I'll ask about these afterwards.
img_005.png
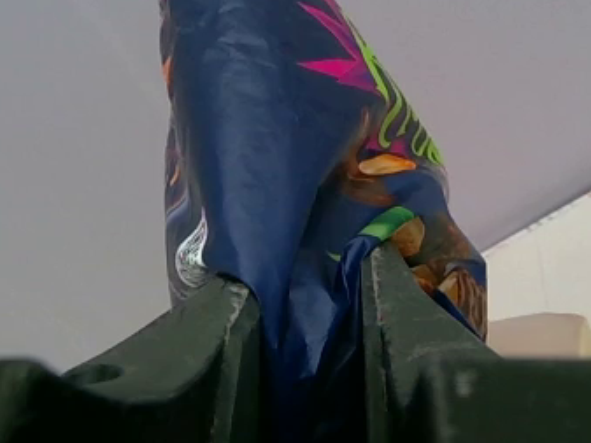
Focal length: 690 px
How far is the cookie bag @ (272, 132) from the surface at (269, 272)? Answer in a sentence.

Taking depth into account, the cookie bag @ (272, 132) and the surface at (269, 272) are 1.1 in apart.

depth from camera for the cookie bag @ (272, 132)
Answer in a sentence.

The estimated depth of the cookie bag @ (272, 132) from the camera is 4.9 in.

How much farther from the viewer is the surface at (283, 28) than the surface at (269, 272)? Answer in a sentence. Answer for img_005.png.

The camera's distance to the surface at (283, 28) is greater than its distance to the surface at (269, 272) by 1.0 in.

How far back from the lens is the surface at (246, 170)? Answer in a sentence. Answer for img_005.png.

Seen from the camera, the surface at (246, 170) lies at a depth of 4.8 in.

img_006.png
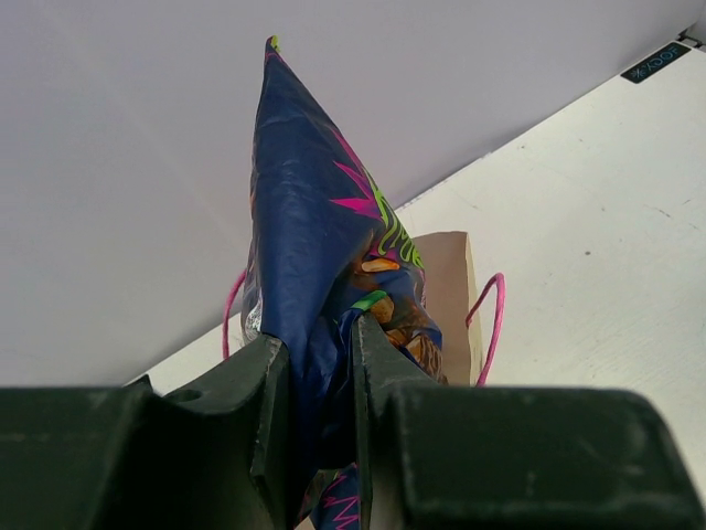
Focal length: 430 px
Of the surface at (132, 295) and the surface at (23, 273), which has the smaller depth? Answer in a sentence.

Looking at the surface at (132, 295) and the surface at (23, 273), the camera sits closer to the surface at (23, 273).

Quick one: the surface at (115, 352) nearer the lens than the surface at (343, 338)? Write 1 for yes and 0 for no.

0

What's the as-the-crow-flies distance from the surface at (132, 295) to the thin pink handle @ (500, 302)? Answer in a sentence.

The surface at (132, 295) and the thin pink handle @ (500, 302) sit about 18.1 in from each other.

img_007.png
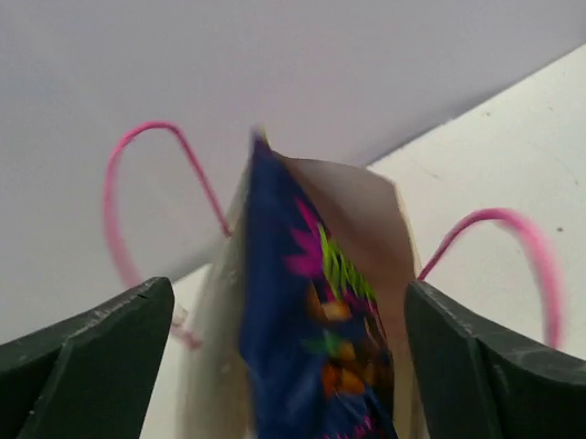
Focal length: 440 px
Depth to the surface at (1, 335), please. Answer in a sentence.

The surface at (1, 335) is at a depth of 20.4 in.

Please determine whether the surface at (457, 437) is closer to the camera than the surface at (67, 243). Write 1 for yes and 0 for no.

1

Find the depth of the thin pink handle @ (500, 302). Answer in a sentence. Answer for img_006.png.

From where the picture was taken, the thin pink handle @ (500, 302) is about 21.2 in away.

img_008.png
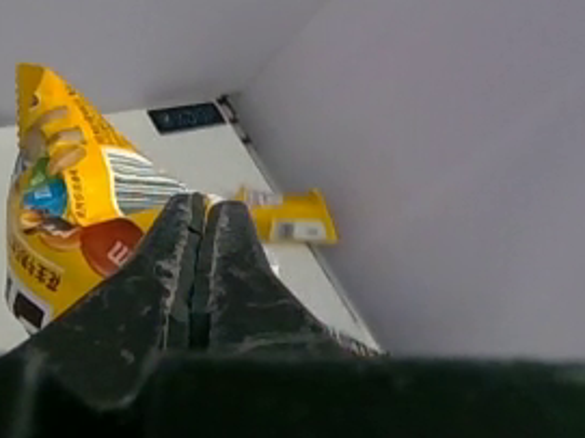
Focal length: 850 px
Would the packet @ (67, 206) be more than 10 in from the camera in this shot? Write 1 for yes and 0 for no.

0

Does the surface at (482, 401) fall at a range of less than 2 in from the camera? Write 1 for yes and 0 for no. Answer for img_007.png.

0

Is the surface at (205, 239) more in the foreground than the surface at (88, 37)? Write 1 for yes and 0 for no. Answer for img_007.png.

0

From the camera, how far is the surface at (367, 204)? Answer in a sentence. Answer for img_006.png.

From the lens, the surface at (367, 204) is about 6.3 in away.

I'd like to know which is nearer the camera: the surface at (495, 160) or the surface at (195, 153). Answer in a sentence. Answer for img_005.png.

For the surface at (495, 160) versus the surface at (195, 153), closer to the camera is the surface at (195, 153).

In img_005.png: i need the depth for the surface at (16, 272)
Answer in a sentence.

The estimated depth of the surface at (16, 272) from the camera is 22.7 in.

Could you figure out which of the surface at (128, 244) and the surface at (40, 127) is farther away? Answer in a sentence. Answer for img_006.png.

Checking the surface at (128, 244) against the surface at (40, 127), the farther from the camera turns out to be the surface at (128, 244).

